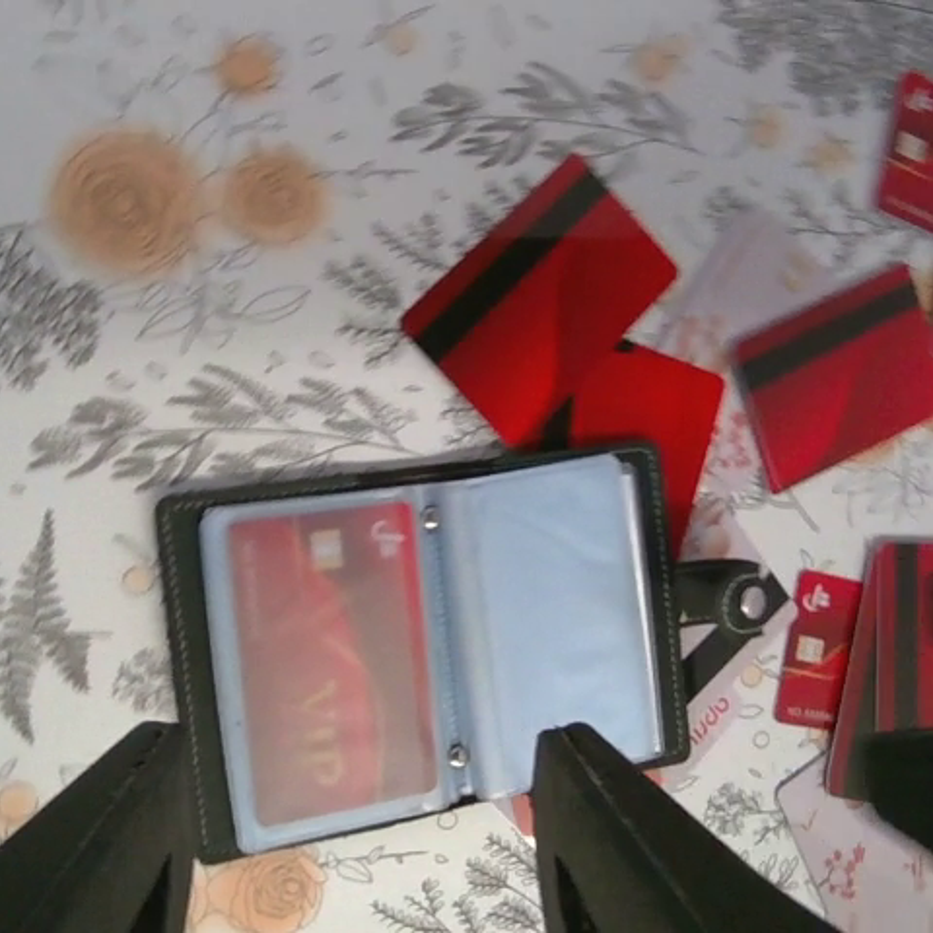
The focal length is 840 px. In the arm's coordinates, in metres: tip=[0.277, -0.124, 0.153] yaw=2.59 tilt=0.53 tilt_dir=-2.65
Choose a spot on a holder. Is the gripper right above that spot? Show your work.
Holder: pixel (539, 586)
Where the gripper would land: (224, 600)
Offset right in the picture ≈ 0.094 m
Offset up in the picture ≈ 0.000 m
Picture right, in the arm's axes = (cos(yaw), sin(yaw)) = (cos(2.59), sin(2.59)) = (-0.852, 0.524)
Picture up, in the arm's axes = (-sin(yaw), cos(yaw)) = (-0.524, -0.852)
Move = offset right × picture right + offset up × picture up = 0.094 × (-0.852, 0.524) + 0.000 × (-0.524, -0.852) = (-0.080, 0.049) m
Goal = tip + move = (0.277, -0.124) + (-0.080, 0.049) = (0.197, -0.075) m
Length of the move = √((-0.080)² + 0.049²) = 0.094 m
Lined up (within 0.02 m)? 0.094 ≥ 0.02, so no
